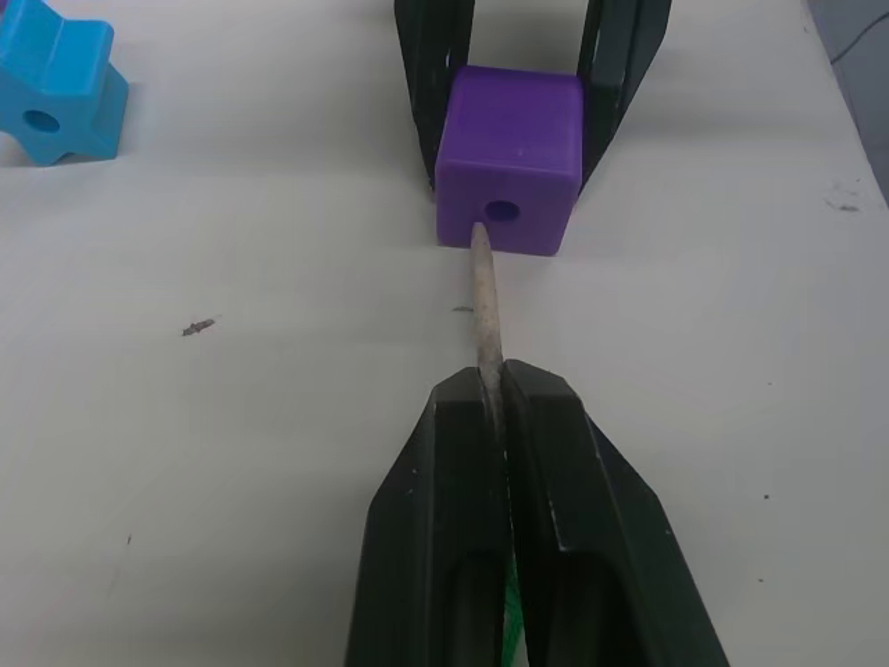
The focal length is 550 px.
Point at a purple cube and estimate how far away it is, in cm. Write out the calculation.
Location: (510, 153)
Edge pixels: (502, 248), (518, 71)
Apparent span = √((518 - 502)² + (248 - 71)²) = 178 px
Real span ≈ 3.8 cm
Distance from the camera = focal length · real span / apparent span = 550 · 3.8 / 178 = 11.7 cm
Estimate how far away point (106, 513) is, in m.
0.107
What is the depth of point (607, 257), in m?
0.129
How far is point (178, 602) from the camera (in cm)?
9.9
